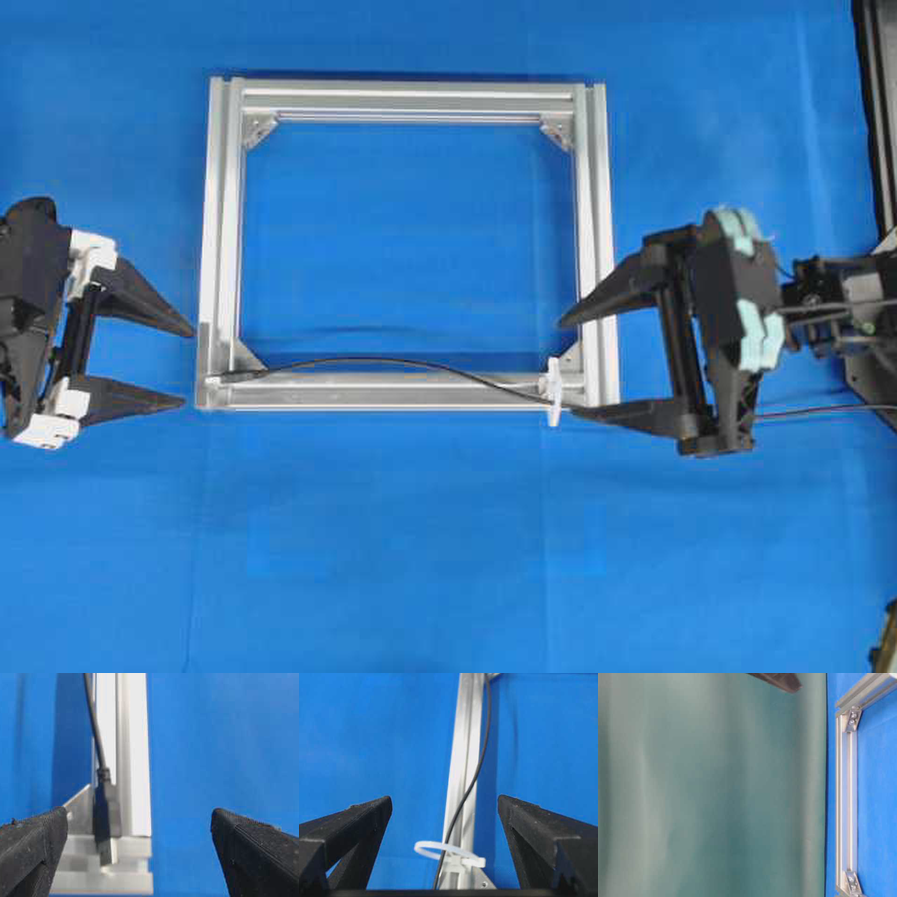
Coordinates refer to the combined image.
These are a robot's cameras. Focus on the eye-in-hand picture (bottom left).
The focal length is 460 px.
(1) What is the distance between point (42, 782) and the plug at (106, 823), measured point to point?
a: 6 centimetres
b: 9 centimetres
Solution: a
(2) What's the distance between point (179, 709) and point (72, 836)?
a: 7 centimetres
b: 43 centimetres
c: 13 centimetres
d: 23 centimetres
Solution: c
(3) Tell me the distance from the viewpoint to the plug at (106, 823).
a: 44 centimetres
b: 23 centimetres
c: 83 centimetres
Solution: b
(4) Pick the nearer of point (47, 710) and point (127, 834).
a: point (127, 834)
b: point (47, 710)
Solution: a
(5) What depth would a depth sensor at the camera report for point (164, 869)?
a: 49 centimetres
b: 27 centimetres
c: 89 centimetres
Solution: b
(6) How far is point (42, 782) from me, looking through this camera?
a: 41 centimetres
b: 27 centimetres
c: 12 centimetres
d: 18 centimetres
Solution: b
